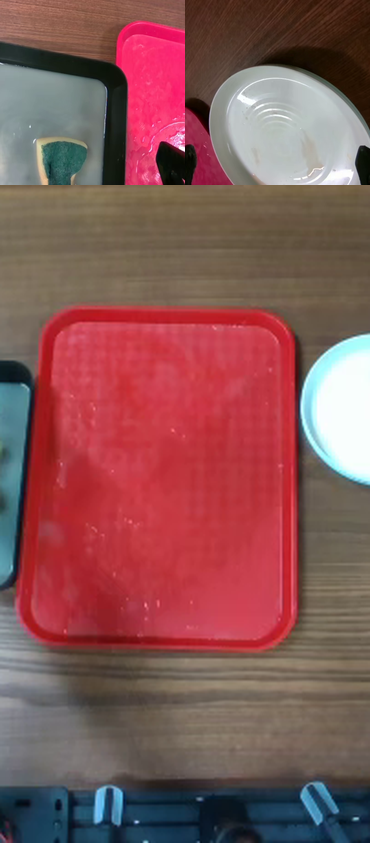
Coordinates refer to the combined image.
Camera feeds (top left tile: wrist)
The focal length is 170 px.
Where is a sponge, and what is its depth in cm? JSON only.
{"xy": [72, 157], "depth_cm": 16.9}
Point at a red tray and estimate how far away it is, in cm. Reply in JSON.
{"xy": [181, 86], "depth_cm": 25.1}
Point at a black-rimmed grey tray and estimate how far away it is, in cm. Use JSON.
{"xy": [117, 117], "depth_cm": 19.6}
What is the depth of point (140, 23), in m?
0.246
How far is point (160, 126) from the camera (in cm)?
23.0
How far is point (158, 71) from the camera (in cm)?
24.9
